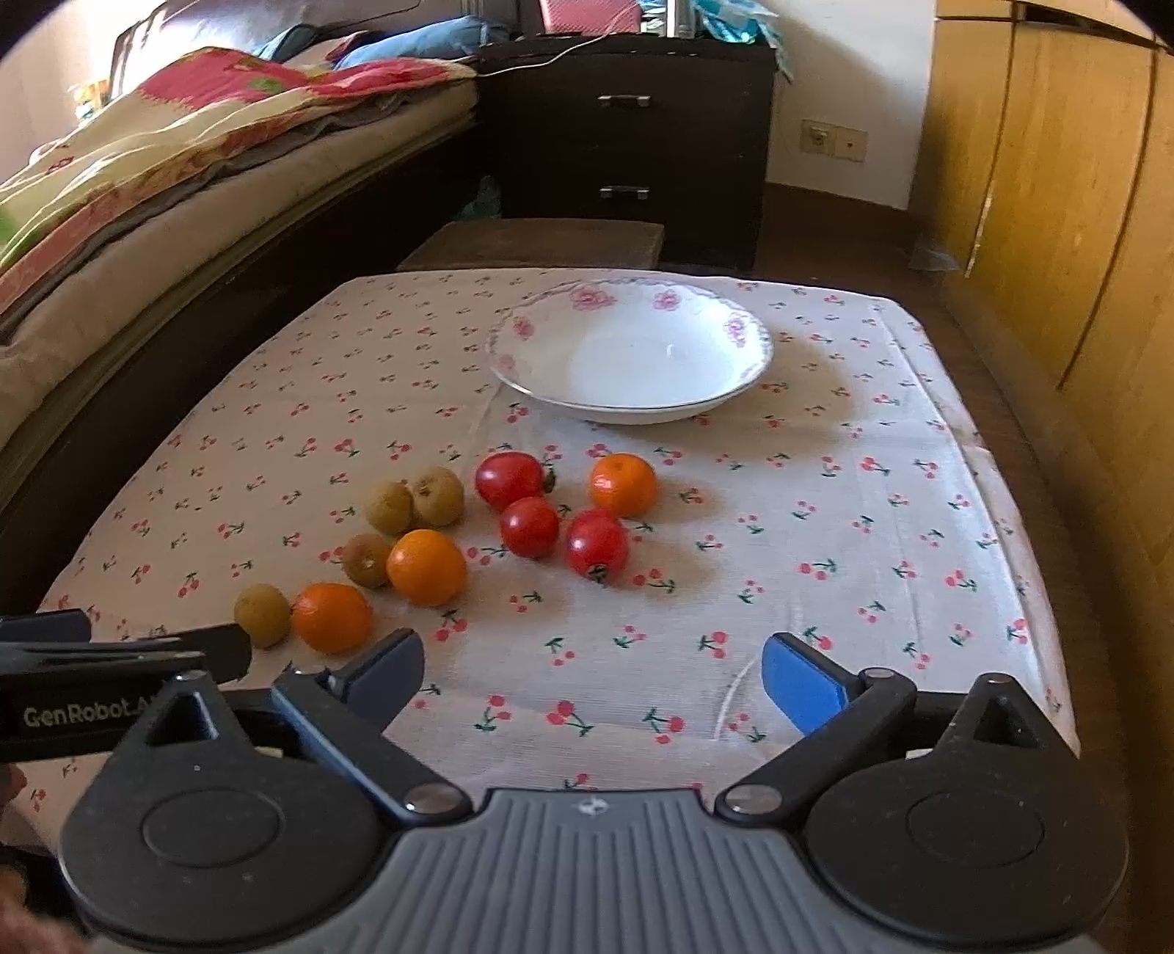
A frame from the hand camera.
What does the tomato near (596, 544) measure across?
28mm
Which is closer to where the photo was taken from, the tomato near (596, 544) or the bowl near (749, 331)?
the tomato
